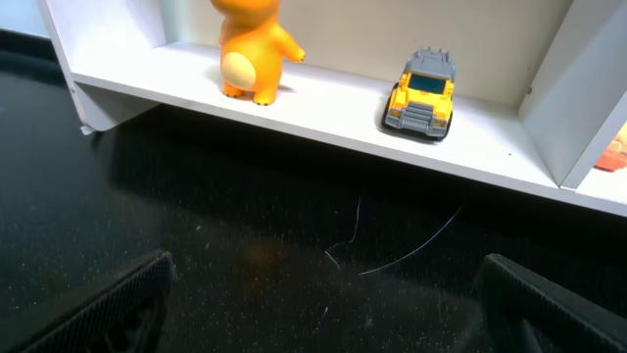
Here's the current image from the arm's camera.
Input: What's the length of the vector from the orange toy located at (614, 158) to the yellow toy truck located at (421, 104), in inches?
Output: 7.4 inches
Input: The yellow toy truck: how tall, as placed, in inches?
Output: 2.6 inches
